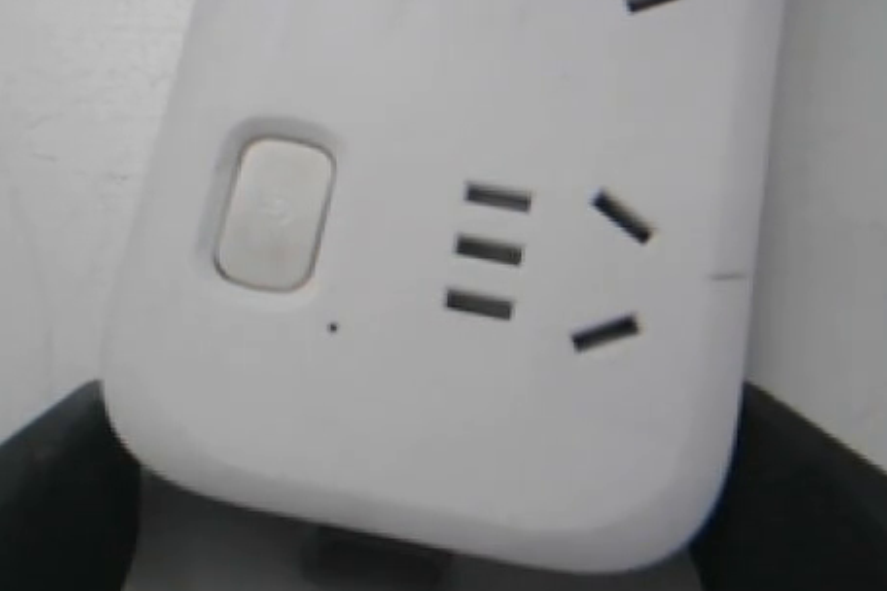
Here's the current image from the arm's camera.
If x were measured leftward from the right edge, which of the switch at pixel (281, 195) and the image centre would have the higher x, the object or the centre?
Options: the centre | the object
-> the object
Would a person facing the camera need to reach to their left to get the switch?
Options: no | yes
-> no
